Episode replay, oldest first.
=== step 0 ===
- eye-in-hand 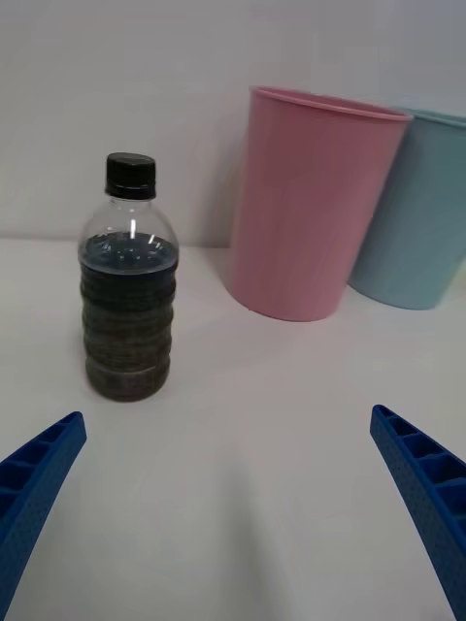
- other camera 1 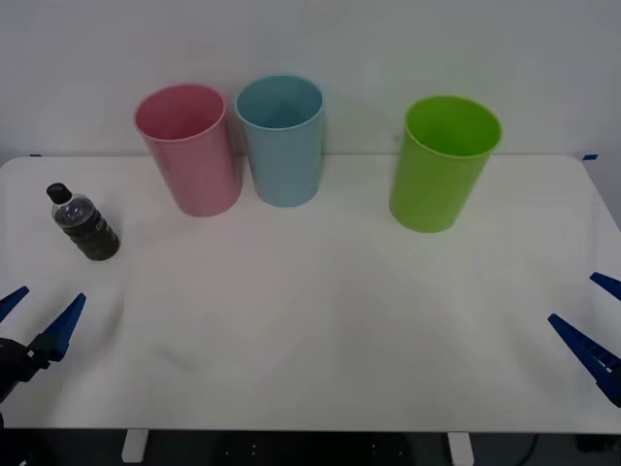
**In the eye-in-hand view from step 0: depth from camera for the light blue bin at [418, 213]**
433 millimetres

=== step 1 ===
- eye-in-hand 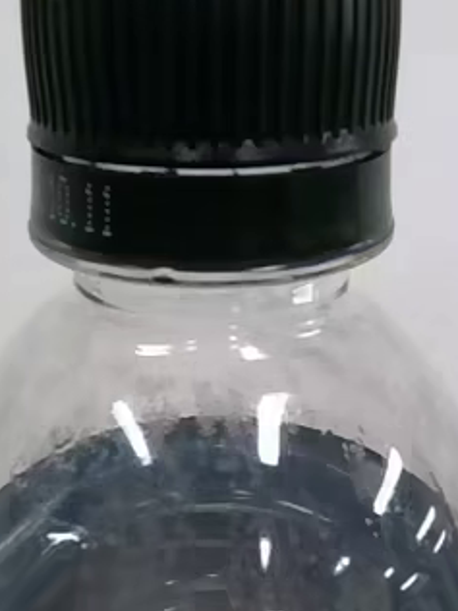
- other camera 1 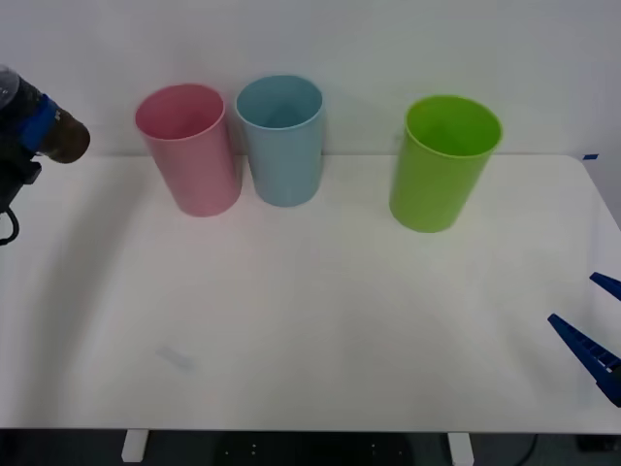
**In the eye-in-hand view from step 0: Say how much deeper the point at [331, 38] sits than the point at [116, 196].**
214 millimetres

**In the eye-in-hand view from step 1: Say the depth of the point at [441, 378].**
397 millimetres

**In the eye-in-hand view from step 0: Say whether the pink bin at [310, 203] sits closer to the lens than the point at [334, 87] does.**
Yes

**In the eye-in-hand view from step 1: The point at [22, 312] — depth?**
354 millimetres

